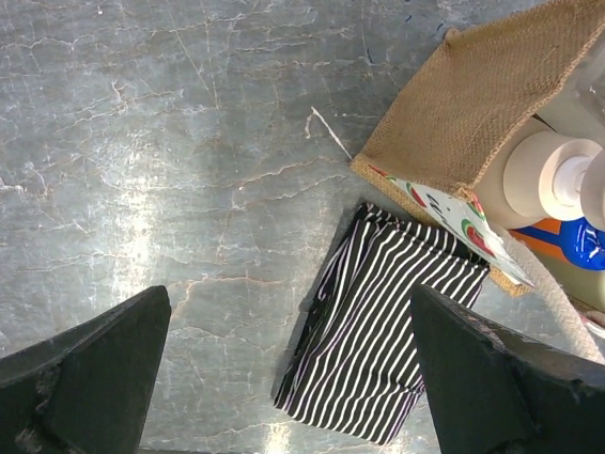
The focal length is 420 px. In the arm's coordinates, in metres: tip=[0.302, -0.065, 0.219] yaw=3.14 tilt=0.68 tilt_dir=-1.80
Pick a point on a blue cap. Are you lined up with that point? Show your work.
Blue cap: pixel (585, 245)
Spot straight below the gripper: (246, 208)
Error right in the picture ≈ 0.196 m
Error up in the picture ≈ -0.010 m
Picture right, in the arm's axes = (cos(yaw), sin(yaw)) = (cos(3.14), sin(3.14)) = (-1.000, 0.002)
Picture up, in the arm's axes = (-sin(yaw), cos(yaw)) = (-0.002, -1.000)
Move = error right * picture right + error up * picture up = 0.196 * (-1.000, 0.002) + (-0.010) * (-0.002, -1.000) = (-0.196, 0.010) m
Goal = tip + move = (0.302, -0.065) + (-0.196, 0.010) = (0.106, -0.055) m
Length of the move = sqrt((-0.196)^2 + 0.010^2) = 0.196 m
Lined up (within 0.02 m)? 0.196 >= 0.02, so no
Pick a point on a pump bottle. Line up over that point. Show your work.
Pump bottle: pixel (544, 175)
Spot straight below the gripper: (246, 208)
Error right in the picture ≈ 0.135 m
Error up in the picture ≈ 0.036 m
Picture right, in the arm's axes = (cos(yaw), sin(yaw)) = (cos(3.14), sin(3.14)) = (-1.000, 0.002)
Picture up, in the arm's axes = (-sin(yaw), cos(yaw)) = (-0.002, -1.000)
Move = error right * picture right + error up * picture up = 0.135 * (-1.000, 0.002) + 0.036 * (-0.002, -1.000) = (-0.135, -0.036) m
Goal = tip + move = (0.302, -0.065) + (-0.135, -0.036) = (0.167, -0.101) m
Length of the move = sqrt((-0.135)^2 + (-0.036)^2) = 0.140 m
Lined up to begin with (within 0.02 m)? 0.140 >= 0.02, so no
